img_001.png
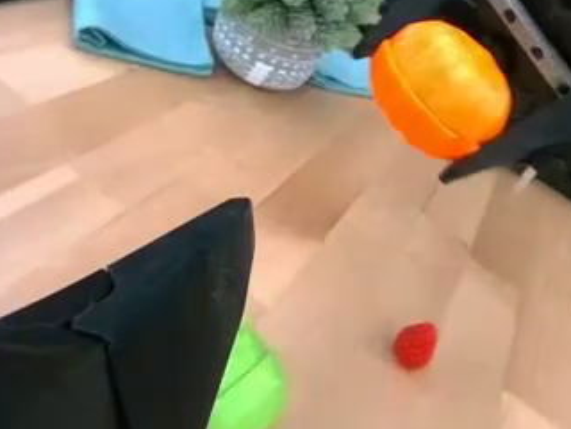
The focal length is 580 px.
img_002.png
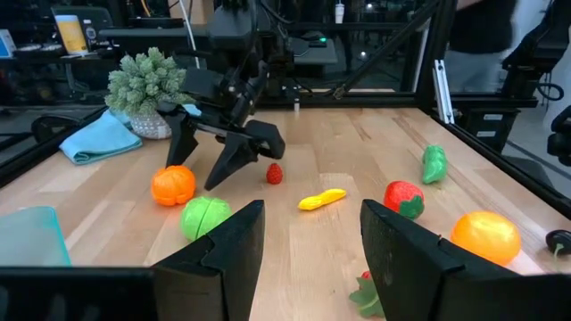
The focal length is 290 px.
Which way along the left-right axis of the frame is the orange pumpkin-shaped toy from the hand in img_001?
Right
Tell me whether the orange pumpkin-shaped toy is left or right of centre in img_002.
Left
